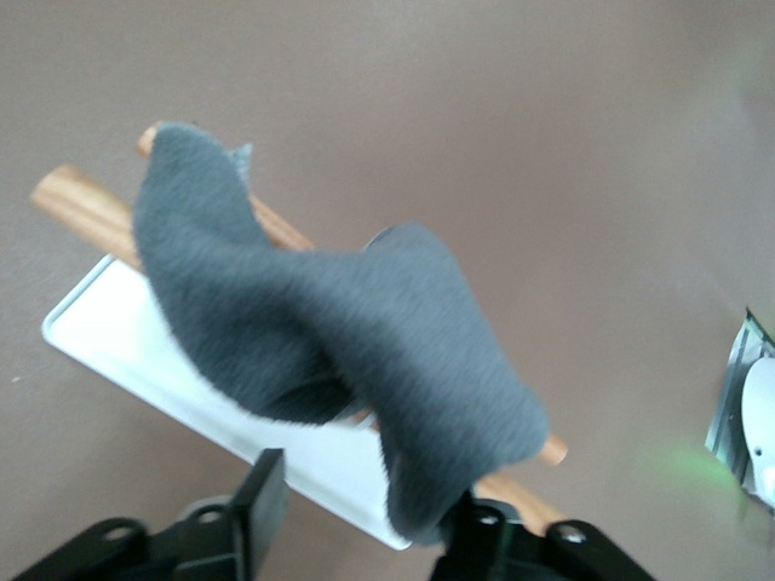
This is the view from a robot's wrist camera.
The separation between the fingertips and the cloth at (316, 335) measures 6.8 centimetres.
